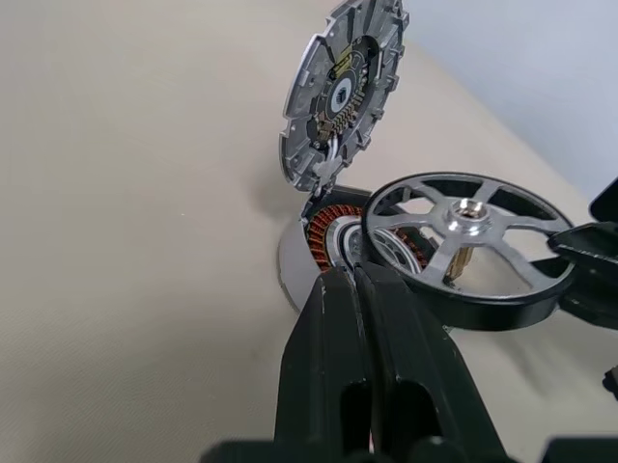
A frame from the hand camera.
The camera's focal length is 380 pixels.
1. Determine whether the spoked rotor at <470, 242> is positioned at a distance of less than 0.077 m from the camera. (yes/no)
No
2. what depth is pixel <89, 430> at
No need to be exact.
Depth: 0.11 m.
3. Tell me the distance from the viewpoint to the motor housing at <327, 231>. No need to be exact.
I'd estimate 0.18 m.
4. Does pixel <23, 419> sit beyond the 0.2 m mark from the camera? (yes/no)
No
